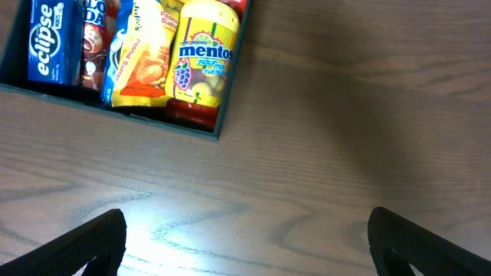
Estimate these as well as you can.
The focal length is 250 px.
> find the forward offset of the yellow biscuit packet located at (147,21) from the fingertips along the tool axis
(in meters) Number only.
0.16
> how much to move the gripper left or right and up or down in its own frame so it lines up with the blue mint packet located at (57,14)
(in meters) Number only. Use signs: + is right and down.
-0.17, -0.08
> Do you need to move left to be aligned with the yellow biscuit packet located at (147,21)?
Yes
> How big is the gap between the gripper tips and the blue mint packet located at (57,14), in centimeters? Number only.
25
